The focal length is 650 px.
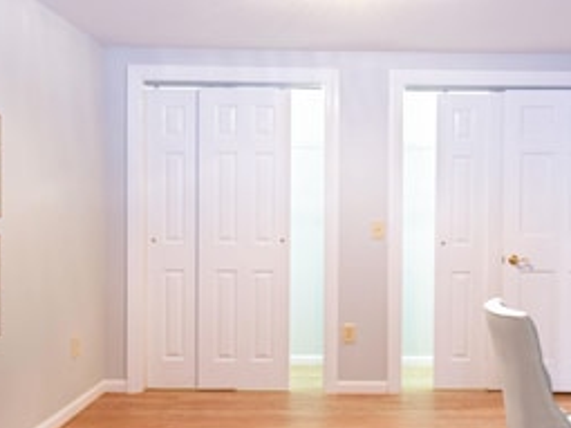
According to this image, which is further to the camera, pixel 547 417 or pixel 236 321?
pixel 236 321

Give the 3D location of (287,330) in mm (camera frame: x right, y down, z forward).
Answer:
(45, 876, 4878)

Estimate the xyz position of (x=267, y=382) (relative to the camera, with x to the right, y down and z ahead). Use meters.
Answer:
(-0.11, 1.27, 4.90)

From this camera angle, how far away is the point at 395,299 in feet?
15.5

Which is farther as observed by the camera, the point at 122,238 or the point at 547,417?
the point at 122,238

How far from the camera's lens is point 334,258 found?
4.77 metres

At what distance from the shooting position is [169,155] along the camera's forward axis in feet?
16.3

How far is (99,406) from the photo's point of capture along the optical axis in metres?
4.59

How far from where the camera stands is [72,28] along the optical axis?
440 cm

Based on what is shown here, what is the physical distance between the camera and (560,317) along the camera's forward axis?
14.8 feet

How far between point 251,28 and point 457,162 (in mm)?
1775

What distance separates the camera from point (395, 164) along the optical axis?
4744mm

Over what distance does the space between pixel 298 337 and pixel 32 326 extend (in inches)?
99.6

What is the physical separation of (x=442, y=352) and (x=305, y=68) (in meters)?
2.35

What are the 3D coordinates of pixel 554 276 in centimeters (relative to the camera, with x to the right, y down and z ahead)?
(198, 46, 453)

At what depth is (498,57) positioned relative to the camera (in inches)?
185

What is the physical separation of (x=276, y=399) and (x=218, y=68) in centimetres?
244

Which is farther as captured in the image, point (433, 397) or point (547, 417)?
point (433, 397)

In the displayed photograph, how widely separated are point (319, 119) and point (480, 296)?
2.15 meters

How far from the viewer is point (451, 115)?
4.74 m

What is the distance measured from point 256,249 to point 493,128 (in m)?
1.99
